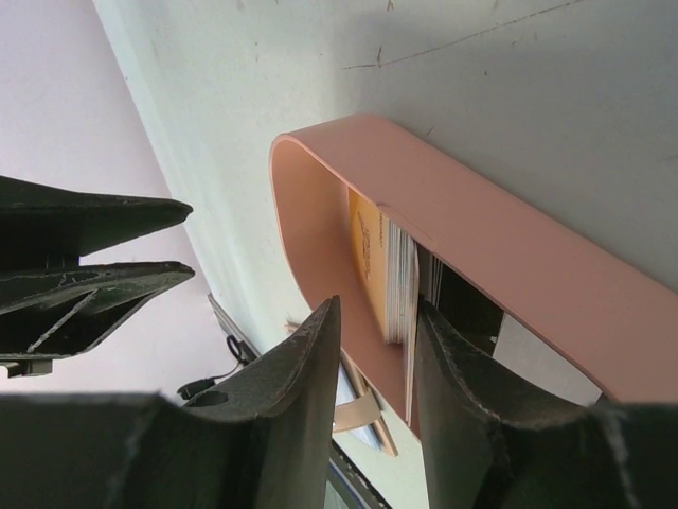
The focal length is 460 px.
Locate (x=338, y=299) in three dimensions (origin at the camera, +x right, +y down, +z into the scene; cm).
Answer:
(0.0, 1.5, 15.0)

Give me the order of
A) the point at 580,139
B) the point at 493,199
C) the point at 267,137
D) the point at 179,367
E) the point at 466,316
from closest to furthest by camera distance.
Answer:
the point at 580,139
the point at 493,199
the point at 466,316
the point at 267,137
the point at 179,367

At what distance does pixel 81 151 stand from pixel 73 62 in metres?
0.143

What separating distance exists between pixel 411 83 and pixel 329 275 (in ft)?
0.343

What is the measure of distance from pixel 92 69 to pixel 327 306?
0.844m

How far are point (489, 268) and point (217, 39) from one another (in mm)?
288

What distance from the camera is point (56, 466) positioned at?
0.032 m

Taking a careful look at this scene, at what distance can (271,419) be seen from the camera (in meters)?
0.055

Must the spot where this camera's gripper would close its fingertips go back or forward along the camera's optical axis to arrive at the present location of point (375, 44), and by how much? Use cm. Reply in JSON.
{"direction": "forward", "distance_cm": 2.7}

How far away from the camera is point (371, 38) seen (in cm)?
17.7

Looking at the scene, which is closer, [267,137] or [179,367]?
[267,137]

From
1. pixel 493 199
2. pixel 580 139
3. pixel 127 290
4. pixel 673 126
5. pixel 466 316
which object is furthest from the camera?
pixel 127 290

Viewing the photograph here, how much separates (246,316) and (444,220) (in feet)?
1.961

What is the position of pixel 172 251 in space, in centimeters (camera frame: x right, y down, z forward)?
(-32.7, -0.5, 93.5)

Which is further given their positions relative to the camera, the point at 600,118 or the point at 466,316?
the point at 466,316

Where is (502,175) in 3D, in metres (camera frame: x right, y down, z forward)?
(0.054, -0.026, 0.145)

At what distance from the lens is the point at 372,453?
413 millimetres

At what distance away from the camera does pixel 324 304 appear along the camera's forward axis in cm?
13.7

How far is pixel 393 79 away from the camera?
0.175 meters

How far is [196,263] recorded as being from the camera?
3.165 ft

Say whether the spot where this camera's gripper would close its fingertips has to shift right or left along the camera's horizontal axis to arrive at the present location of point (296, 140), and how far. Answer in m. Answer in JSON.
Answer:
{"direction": "left", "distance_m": 0.028}

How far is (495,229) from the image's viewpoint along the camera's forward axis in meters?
0.128

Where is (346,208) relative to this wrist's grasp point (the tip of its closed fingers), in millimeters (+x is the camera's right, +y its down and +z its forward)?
(-8, -40, 81)

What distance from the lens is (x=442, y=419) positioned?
82 millimetres

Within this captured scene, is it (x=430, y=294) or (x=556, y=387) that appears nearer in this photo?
(x=556, y=387)

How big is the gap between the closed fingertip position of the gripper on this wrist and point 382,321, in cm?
6.1

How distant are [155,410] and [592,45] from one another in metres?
0.119
